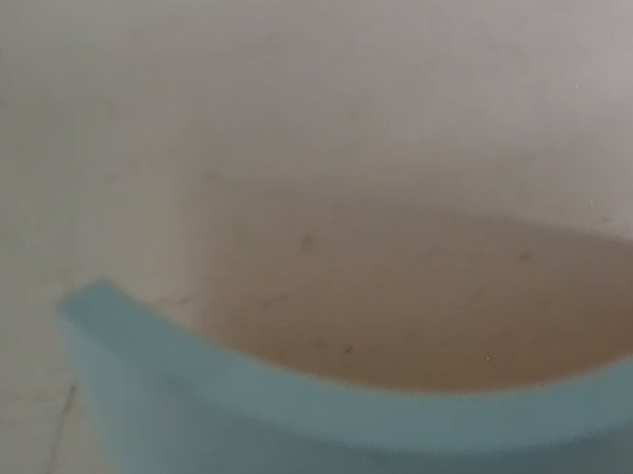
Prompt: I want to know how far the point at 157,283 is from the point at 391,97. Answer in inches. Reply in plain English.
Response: Around 1.1 inches.

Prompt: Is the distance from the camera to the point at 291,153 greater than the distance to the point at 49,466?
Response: No

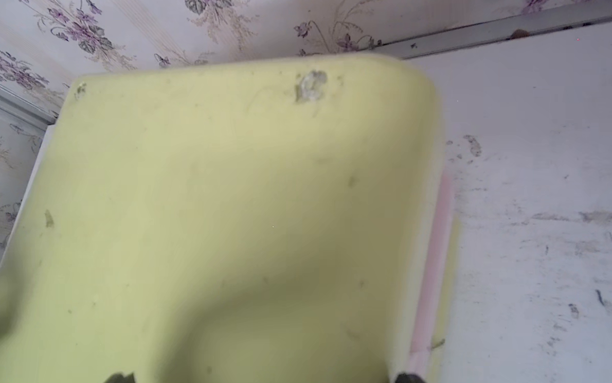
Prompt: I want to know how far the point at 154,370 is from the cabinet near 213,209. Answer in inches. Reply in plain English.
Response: Around 2.1 inches.

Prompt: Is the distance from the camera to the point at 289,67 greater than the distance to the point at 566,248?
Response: No

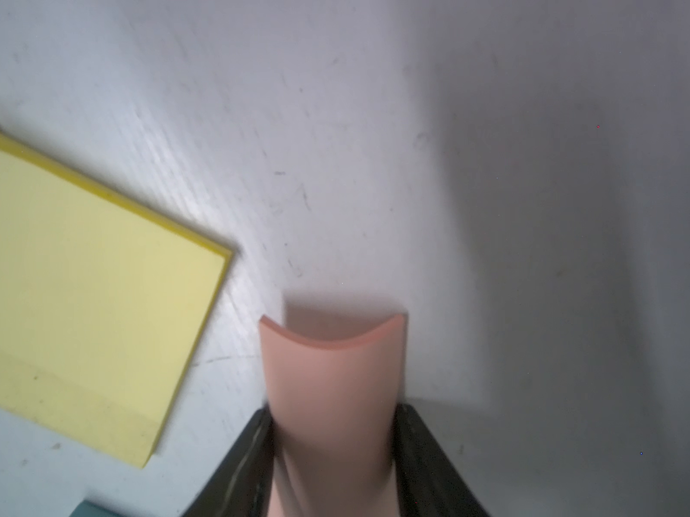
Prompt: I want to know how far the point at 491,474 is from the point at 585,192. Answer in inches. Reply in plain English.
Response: Around 3.0 inches.

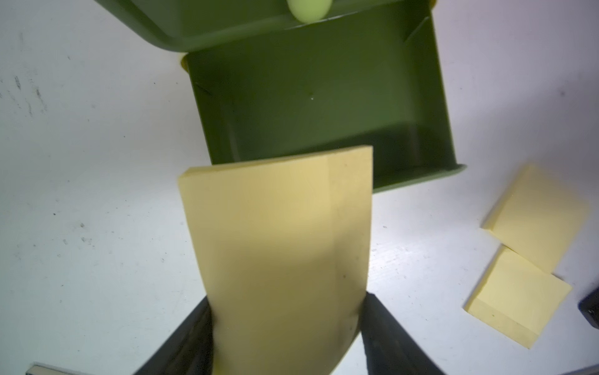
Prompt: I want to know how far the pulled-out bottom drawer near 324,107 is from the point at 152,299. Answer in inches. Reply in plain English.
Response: Around 10.8 inches.

